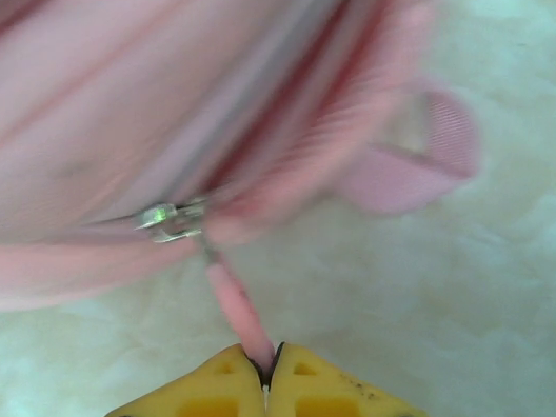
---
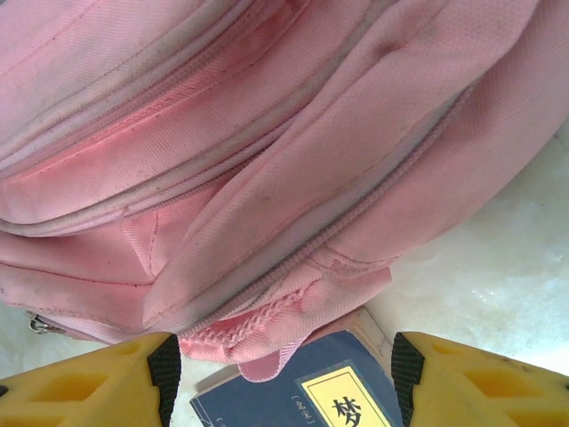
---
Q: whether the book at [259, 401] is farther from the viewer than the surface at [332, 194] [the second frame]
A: Yes
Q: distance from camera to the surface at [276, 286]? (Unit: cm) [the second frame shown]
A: It's 9.8cm away.
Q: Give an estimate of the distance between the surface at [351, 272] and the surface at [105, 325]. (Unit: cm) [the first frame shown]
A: Roughly 9.0cm in a straight line.
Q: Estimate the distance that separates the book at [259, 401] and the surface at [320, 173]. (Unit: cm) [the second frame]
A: Close to 14.2cm.
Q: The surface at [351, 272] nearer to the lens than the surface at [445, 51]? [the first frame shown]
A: Yes
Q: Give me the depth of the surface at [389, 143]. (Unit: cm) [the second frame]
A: Depth: 8.1cm.
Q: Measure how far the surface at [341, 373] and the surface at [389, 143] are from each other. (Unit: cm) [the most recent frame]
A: Roughly 10.5cm.
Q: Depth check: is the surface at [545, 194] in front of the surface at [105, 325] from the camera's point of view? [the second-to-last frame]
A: No
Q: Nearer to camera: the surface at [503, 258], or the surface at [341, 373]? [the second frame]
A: The surface at [503, 258], it seems.
